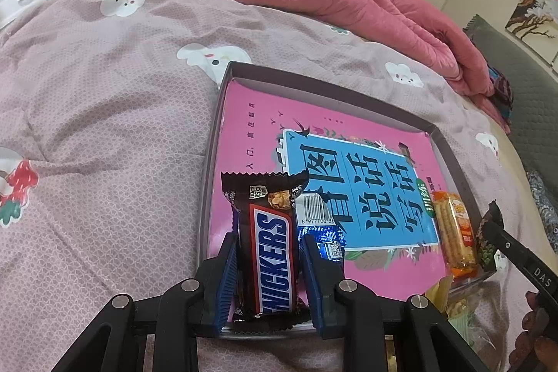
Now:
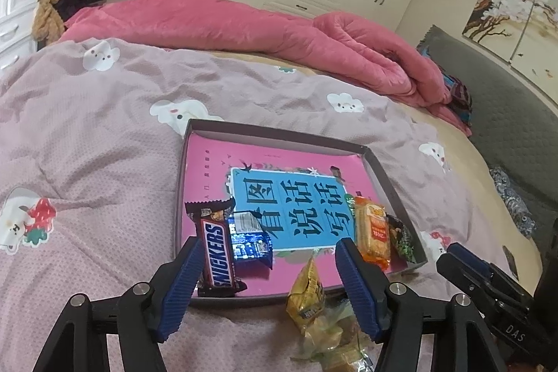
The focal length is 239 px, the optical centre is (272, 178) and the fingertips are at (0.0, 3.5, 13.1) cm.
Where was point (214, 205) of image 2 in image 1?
[271, 180]
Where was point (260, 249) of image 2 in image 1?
[333, 253]
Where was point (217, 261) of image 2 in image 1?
[273, 278]
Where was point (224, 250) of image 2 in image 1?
[285, 260]
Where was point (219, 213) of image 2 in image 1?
[284, 195]
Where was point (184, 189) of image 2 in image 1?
[218, 152]
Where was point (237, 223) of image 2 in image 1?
[299, 210]
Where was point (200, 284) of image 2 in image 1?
[238, 308]
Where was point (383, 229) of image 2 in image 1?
[469, 231]
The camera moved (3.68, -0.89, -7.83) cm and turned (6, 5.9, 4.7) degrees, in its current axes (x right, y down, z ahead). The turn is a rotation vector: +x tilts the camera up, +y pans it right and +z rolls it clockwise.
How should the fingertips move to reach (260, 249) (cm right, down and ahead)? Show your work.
Match in image 1: (333, 253)
Lens distortion: small
With the camera's turn undone = (333, 253) rotated by (-6, -5.9, -4.7) degrees = (316, 275)
Shift in x = 316 - 260 = 56 px
Pixels from centre = 316 - 272 = 44 px
Depth = (focal length * move right - pixels from centre * move ahead) / shift = (239 * 3.68 - 44 * (-7.83)) / 56 = (879.52 - (-344.52)) / 56 = 1224.04 / 56 = 21.9 cm
Right of the camera ≈ -1.1 cm
Down from the camera ≈ 6.7 cm
From the fingertips = (right, down, depth) - fingertips = (-1.1, 6.7, 21.9) - (0.0, 3.5, 13.1) = (-1.1, 3.2, 8.8) cm
Between the fingers? no
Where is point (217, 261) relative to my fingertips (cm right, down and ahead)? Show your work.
Match in image 1: (273, 278)
Lens distortion: small
With the camera's turn undone = (273, 278) rotated by (-6, -5.9, -4.7) degrees = (257, 310)
Shift in y = 310 - 261 = 49 px
Pixels from centre = 310 - 178 = 132 px
Depth = (focal length * move down - pixels from centre * move ahead) / shift = (239 * (-0.89) - 132 * (-7.83)) / 49 = (-212.71 - (-1033.56)) / 49 = 820.85 / 49 = 16.8 cm
Right of the camera ≈ -4.1 cm
Down from the camera ≈ 6.2 cm
From the fingertips = (right, down, depth) - fingertips = (-4.1, 6.2, 16.8) - (0.0, 3.5, 13.1) = (-4.1, 2.7, 3.7) cm
Between the fingers? no
